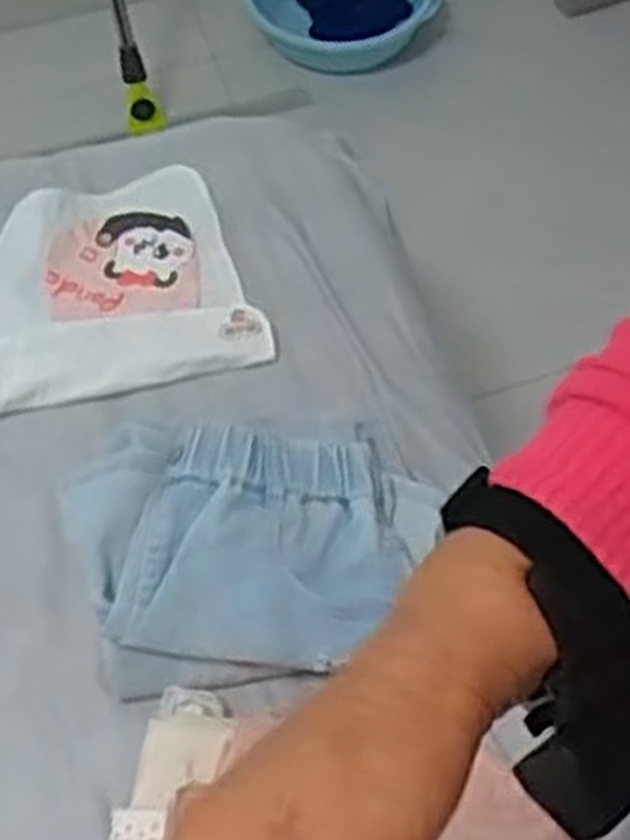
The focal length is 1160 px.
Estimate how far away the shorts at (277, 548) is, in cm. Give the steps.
Endpoints: (62, 516), (440, 524)
Physical size ≈ 25.5 cm
Apparent size = √((440 - 62)² + (524 - 516)²) = 378 px
Depth = focal length × physical size / apparent size = 1160 × 25.5 / 378 = 78.3 cm
